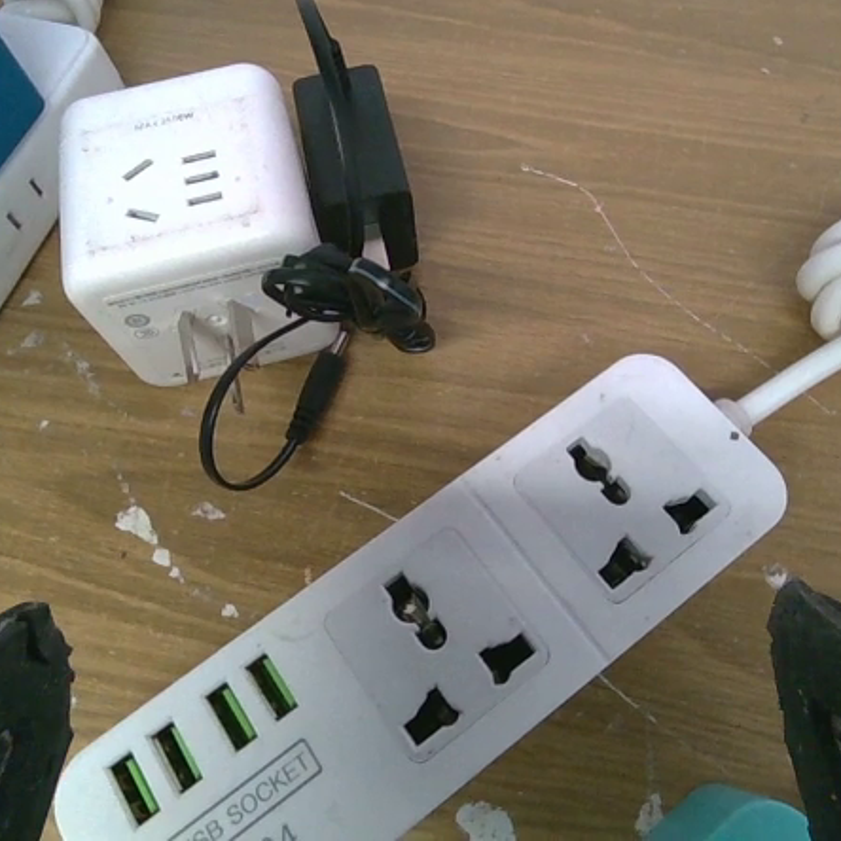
**Question:** To put the white cube adapter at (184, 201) at the image centre by turning the camera, should the camera turn right or left?
**Answer:** left

**Question:** To bring the white cube adapter within the gripper's grasp, should the gripper travel toward the camera image's left side?
**Answer:** yes

**Question:** If the image is revealed gradually from the bottom up, which of the white power strip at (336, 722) or the white cube adapter appears last?
**Answer:** the white cube adapter

